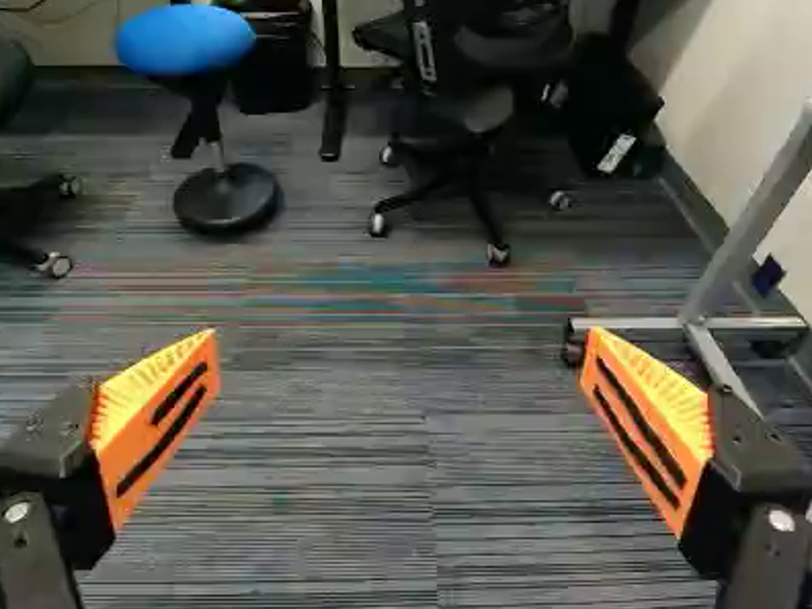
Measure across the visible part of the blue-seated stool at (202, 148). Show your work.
True size ≈ 60.9 cm
Endpoints: (178, 4), (217, 232)
Size in the image = √((217 - 178)² + (232 - 4)²) = 231 px
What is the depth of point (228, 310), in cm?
128.6
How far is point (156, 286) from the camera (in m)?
1.349
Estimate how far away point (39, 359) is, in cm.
116.3
